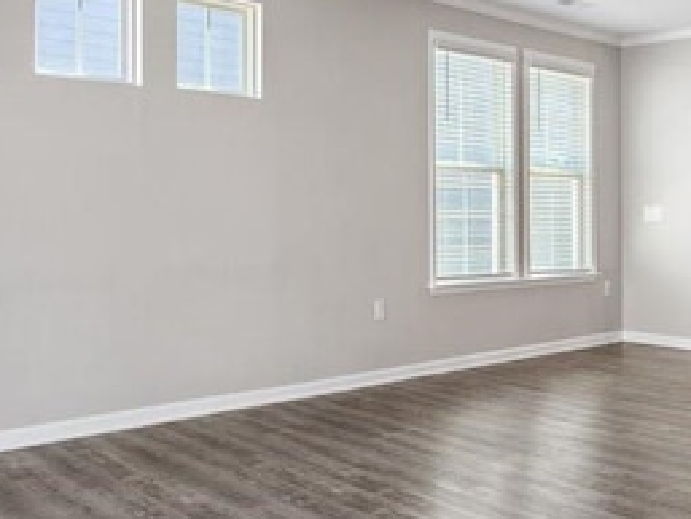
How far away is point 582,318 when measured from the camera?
7.53m

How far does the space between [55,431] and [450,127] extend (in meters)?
3.57

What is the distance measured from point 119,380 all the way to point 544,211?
406cm

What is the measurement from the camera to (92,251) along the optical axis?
437 centimetres

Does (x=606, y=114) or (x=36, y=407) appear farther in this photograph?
(x=606, y=114)

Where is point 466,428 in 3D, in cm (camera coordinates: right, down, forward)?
(64, 89, 466)

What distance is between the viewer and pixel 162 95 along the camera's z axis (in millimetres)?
4624

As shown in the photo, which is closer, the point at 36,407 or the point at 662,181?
the point at 36,407

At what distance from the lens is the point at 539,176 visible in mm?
7121

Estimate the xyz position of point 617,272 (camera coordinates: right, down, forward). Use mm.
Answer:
(2445, 102, 7875)

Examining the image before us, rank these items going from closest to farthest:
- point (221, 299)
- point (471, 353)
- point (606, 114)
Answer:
point (221, 299)
point (471, 353)
point (606, 114)

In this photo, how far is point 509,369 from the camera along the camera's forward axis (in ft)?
21.1

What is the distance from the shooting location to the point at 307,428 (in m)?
4.61

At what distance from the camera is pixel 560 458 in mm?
4118

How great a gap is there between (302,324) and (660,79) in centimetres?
422

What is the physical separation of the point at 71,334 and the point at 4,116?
3.74 feet

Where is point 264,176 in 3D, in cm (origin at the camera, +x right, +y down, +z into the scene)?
(-49, -51, 512)

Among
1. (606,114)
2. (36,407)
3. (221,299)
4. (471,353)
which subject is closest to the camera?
(36,407)

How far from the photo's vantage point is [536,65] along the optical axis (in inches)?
278

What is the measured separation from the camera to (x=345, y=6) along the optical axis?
557cm

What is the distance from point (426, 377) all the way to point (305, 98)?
215 cm

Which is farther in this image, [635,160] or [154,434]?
[635,160]

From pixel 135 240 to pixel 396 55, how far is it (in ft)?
7.92
